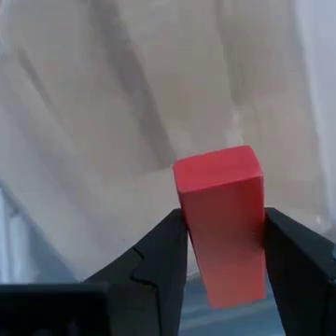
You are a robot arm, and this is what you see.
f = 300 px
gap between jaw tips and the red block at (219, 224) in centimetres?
1.6 cm
